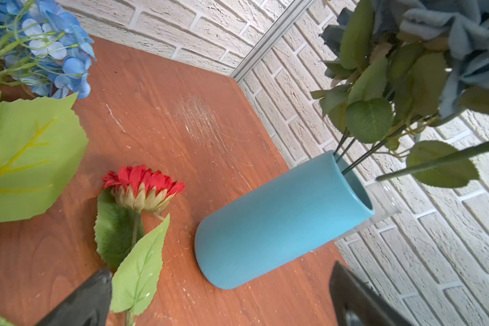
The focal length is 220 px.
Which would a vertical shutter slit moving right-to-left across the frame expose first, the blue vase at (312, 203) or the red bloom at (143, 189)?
The blue vase.
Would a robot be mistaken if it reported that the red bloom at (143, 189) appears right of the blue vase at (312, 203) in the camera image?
Yes.
